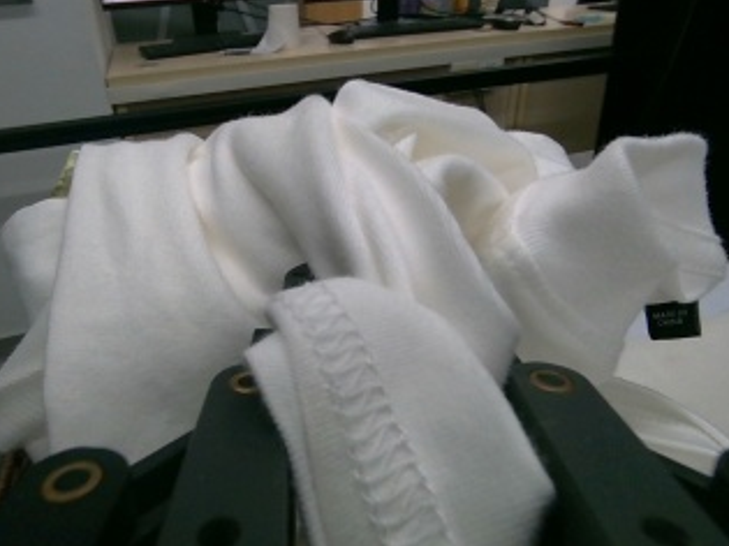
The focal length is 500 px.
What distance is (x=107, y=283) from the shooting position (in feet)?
0.34

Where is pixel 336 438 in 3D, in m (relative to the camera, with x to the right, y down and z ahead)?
(-0.004, 0.021, 0.064)

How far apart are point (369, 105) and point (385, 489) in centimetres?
11.3

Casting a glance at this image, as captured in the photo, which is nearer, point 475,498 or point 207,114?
point 475,498

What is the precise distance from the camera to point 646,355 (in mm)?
477

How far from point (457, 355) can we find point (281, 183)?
60 mm

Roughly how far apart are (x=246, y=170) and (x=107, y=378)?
0.189 feet

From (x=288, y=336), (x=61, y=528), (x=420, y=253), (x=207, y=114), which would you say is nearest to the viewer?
(x=61, y=528)

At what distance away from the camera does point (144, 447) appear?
0.10 meters

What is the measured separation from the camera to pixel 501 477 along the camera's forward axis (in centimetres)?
6.4

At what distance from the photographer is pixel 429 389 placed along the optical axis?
2.76 inches

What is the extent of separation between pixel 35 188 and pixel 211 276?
1.30m

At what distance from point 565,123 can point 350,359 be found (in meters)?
1.88

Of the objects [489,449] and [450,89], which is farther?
[450,89]

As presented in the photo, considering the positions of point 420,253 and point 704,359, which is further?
point 704,359

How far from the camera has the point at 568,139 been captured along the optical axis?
178.7 centimetres

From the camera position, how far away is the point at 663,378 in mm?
451

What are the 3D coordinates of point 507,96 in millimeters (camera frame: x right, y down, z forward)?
(441, -551, 1608)

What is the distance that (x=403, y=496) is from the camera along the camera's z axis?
6.1cm

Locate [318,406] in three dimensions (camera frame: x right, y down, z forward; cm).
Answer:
(-0.6, 1.8, 6.6)

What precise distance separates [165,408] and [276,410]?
46 mm

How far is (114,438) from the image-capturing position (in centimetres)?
9.5

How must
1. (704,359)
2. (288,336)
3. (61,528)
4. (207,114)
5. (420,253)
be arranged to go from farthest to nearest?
(207,114)
(704,359)
(420,253)
(288,336)
(61,528)
